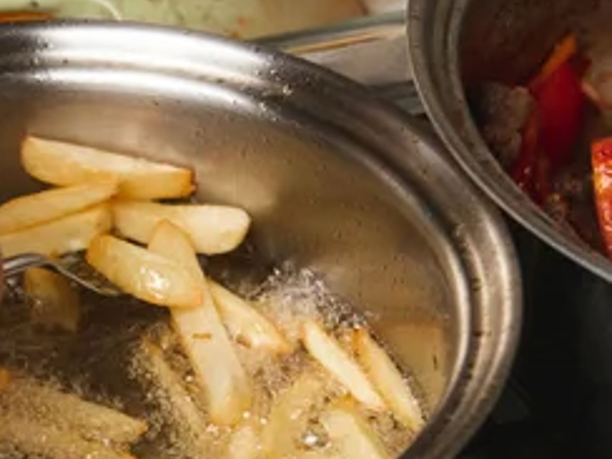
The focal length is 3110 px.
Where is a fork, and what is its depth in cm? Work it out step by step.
Location: (61, 269)
Edge pixels: (3, 259), (119, 289)
Size in the image = √((119 - 3)² + (289 - 259)²) = 120 px
Real size ≈ 3.3 cm
Distance from the camera = focal length × real size / size in the image = 3110 × 3.3 / 120 = 85.5 cm
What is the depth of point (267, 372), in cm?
82.5
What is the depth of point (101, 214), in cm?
84.4
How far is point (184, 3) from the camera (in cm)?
99.2
